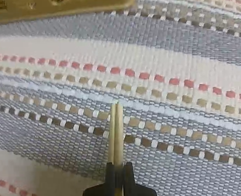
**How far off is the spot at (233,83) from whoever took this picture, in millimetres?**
about 177 millimetres

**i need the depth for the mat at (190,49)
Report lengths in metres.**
about 0.195 metres

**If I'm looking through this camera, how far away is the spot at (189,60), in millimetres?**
about 190 millimetres

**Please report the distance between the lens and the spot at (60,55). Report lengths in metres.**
about 0.209 metres

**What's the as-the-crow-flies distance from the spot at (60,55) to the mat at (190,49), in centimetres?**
about 12.7 centimetres

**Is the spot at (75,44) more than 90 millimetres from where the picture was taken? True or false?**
true

